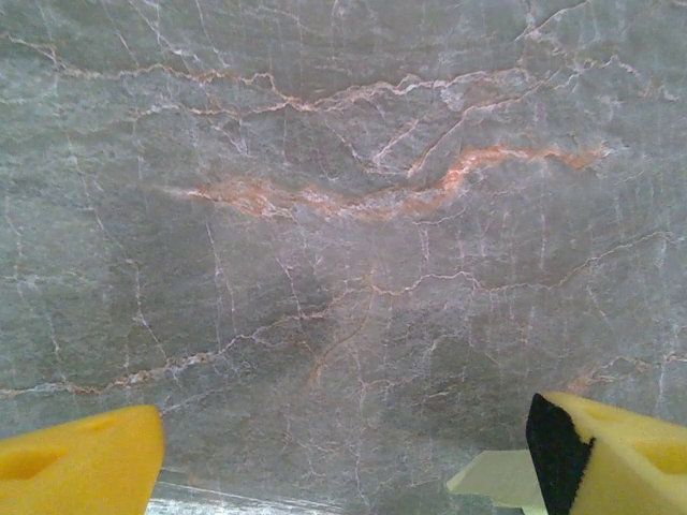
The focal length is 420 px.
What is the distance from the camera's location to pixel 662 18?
0.19 metres

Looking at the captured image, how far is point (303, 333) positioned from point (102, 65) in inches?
3.70

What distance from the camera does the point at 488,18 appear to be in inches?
6.04

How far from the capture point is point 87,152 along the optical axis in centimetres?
11.0

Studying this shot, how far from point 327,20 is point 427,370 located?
124 millimetres

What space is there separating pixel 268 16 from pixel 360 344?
0.11m

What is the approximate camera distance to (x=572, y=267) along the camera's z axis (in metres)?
0.18

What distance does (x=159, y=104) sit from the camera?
115 millimetres

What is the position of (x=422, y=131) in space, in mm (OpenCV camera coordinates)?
(29, -44, 147)

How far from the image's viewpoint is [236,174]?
12.5cm

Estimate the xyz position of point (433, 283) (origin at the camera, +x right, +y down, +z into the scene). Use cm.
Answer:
(3.5, 0.9, 15.4)

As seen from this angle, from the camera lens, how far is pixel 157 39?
0.11 metres

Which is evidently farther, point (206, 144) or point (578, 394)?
point (578, 394)

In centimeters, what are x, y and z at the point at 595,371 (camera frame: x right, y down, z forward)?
(11.8, 5.2, 19.2)

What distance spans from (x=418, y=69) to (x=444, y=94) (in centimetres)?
1.3

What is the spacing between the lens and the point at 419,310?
15.3 centimetres

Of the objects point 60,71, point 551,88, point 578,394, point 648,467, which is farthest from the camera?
point 578,394

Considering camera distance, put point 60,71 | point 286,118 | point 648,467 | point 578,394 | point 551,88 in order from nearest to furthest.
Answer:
1. point 648,467
2. point 60,71
3. point 286,118
4. point 551,88
5. point 578,394

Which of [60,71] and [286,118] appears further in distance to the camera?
[286,118]

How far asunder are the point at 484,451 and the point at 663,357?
0.12 meters

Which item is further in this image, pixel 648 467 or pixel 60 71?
pixel 60 71

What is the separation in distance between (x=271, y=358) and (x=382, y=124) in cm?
8.5

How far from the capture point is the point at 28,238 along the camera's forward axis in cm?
10.7
